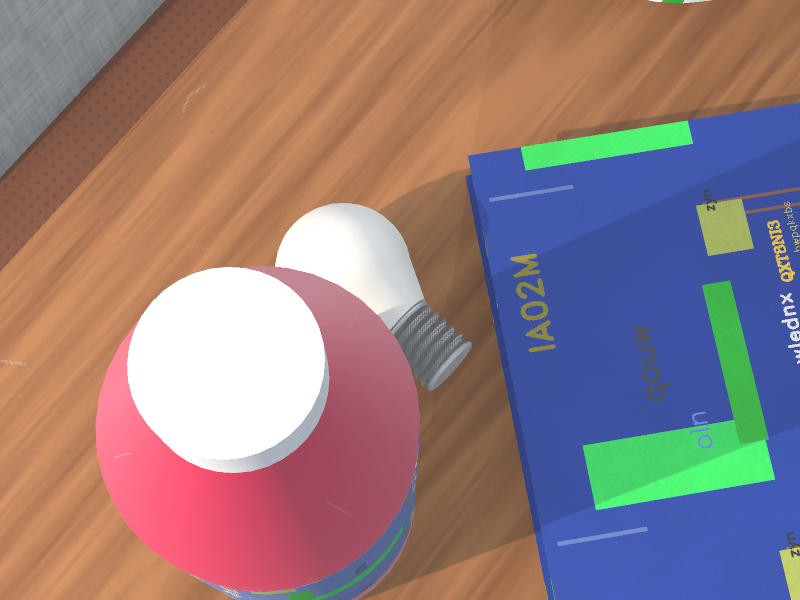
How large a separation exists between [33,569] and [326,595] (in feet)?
0.319

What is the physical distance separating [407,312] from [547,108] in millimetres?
82

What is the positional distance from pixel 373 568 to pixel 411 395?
0.066 m

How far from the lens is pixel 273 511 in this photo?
0.231 meters

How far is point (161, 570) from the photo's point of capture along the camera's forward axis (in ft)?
1.164

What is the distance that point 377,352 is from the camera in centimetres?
24.8

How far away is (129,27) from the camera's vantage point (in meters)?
1.080

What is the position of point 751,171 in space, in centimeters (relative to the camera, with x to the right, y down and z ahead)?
(9.4, -3.4, 36.7)

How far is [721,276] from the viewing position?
1.179 ft

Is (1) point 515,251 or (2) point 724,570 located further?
(1) point 515,251

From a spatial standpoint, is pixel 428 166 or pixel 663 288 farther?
pixel 428 166

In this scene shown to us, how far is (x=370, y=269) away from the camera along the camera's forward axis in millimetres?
342

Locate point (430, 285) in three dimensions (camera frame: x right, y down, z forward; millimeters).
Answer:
(8, -4, 376)

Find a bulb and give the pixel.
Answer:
[377, 279]

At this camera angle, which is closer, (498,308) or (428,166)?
(498,308)

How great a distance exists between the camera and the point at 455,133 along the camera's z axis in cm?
38.8

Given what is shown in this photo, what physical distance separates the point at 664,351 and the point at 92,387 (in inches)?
5.95

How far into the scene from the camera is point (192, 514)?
0.234 m
